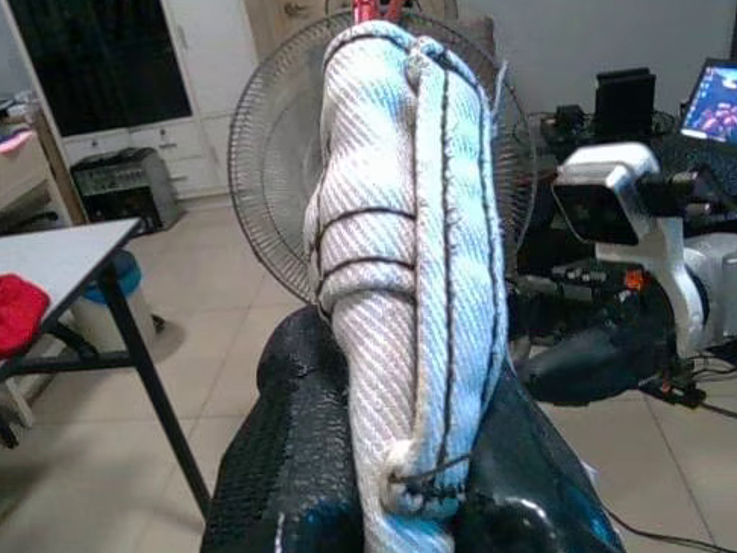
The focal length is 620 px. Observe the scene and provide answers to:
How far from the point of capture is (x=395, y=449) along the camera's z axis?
2.40 inches

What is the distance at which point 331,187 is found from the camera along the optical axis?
77mm

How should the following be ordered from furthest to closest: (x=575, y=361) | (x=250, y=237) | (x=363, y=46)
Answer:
(x=250, y=237) > (x=575, y=361) > (x=363, y=46)

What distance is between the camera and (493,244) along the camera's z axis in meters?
0.075

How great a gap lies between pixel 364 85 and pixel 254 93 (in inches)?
33.96

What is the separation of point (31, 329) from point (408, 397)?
2.531 feet

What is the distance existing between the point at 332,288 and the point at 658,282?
279 millimetres

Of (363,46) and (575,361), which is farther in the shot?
(575,361)

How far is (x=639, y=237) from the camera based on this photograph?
0.293 meters

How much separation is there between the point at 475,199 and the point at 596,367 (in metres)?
0.226

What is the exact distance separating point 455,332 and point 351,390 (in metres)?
0.014

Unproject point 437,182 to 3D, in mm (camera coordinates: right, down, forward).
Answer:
(8, -11, 75)

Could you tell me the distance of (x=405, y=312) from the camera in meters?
0.068

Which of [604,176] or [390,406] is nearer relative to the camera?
[390,406]

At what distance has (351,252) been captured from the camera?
0.068 meters

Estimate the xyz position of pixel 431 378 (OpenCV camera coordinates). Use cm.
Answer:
(0.6, 1.0, 6.3)

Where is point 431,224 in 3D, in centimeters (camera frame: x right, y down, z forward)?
(0.7, -0.6, 7.3)

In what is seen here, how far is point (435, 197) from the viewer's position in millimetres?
74

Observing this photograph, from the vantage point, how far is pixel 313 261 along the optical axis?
0.232 feet

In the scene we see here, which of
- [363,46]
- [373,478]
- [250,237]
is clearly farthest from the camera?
[250,237]

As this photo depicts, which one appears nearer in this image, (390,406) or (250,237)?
(390,406)

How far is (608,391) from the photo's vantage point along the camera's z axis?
28.3cm
